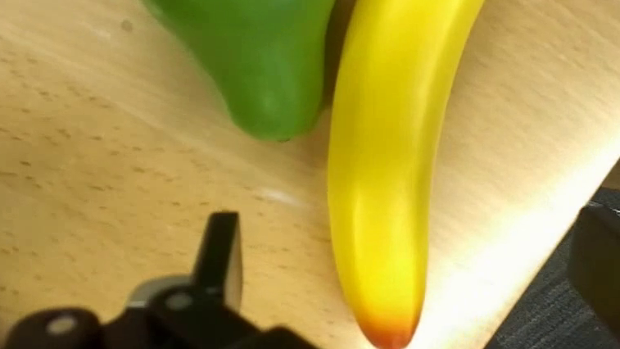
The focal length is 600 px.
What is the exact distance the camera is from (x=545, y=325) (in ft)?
4.142

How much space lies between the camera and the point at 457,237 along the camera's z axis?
8.89 inches

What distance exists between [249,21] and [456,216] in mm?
110

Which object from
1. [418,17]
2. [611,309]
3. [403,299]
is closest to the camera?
[611,309]

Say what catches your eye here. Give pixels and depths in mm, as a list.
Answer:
- green pear (255,9): 160 mm
- yellow banana (398,131): 184 mm
- cabinet (2,156): 209 mm

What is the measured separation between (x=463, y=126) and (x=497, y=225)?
0.041 metres

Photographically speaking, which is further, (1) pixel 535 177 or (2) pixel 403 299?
(1) pixel 535 177

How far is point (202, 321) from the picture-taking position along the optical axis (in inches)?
4.03

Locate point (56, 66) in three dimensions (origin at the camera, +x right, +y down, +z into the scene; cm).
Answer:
(-8.5, -3.6, 20.5)

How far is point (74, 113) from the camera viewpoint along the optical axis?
0.208m

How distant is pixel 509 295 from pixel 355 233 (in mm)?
79

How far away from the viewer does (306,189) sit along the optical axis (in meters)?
0.218

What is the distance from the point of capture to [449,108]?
0.217 m

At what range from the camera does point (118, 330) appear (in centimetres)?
10.9

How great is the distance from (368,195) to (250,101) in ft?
0.153

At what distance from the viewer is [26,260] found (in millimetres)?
216

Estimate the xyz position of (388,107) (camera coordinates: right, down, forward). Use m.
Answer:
(0.024, -0.020, 0.182)
